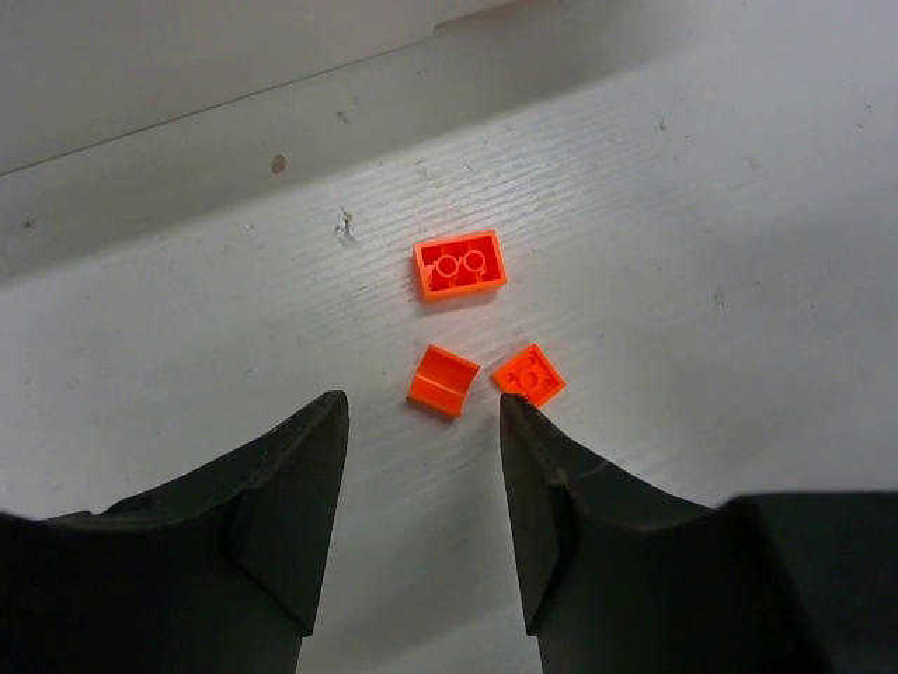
Am I, at my fingertips, closer than 2 inches to the small orange plastic brick at (528, 375)? -> Yes
